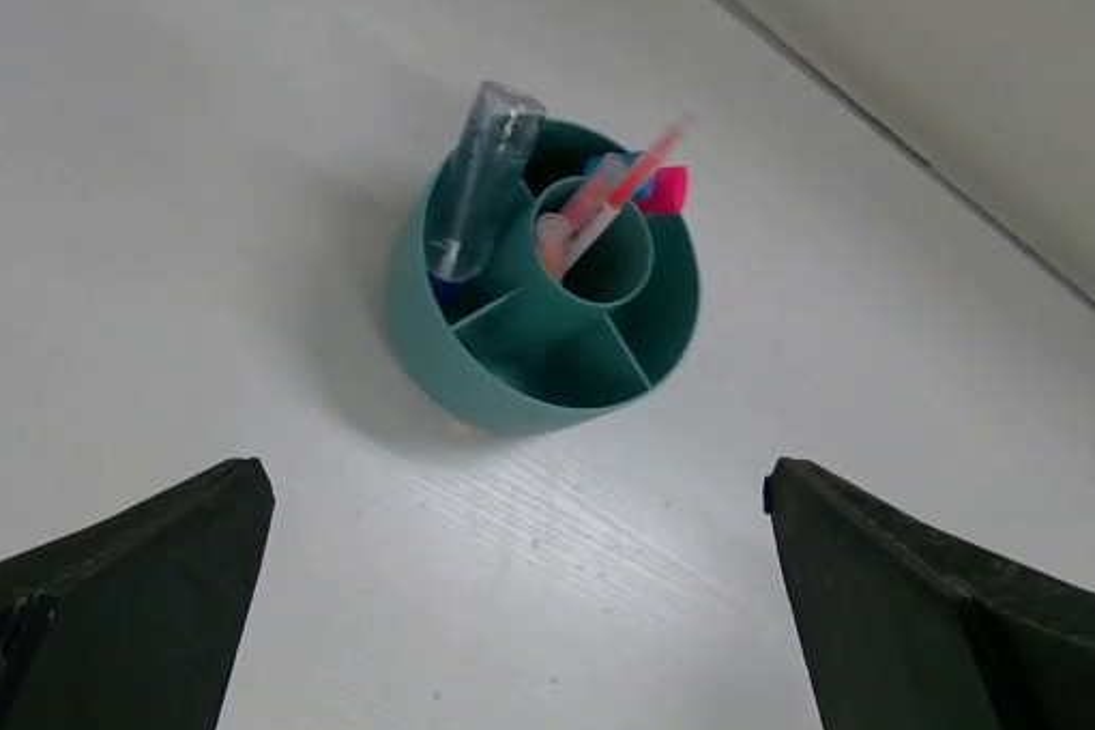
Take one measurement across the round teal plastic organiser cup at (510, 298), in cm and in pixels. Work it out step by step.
True span ~ 16.2 cm
Edges: (395, 353), (680, 219)
Span in the image = sqrt((680 - 395)**2 + (353 - 219)**2) = 315 px
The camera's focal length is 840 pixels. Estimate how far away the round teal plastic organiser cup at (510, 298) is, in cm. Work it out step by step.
Depth = focal length * true span / span in the image = 840 * 16.2 / 315 = 43.2 cm
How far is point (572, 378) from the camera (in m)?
0.438
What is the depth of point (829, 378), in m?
0.582
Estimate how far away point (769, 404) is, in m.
0.555
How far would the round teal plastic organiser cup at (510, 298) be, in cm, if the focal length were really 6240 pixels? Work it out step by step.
Depth = focal length * true span / span in the image = 6240 * 16.2 / 315 = 320.9 cm
